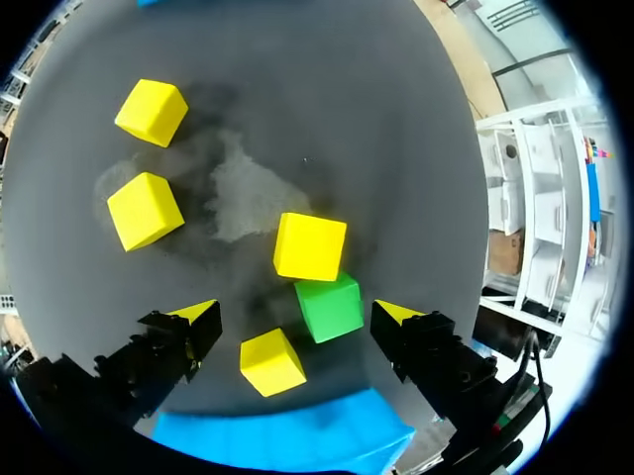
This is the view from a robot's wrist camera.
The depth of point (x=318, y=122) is 0.117 m.
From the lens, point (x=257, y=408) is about 0.126 m away.
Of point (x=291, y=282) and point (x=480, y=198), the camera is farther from point (x=480, y=198).
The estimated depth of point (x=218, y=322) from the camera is 0.090 m.
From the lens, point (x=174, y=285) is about 0.108 m away.
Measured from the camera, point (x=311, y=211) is 0.121 m away.
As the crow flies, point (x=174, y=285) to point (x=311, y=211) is 0.096 m.
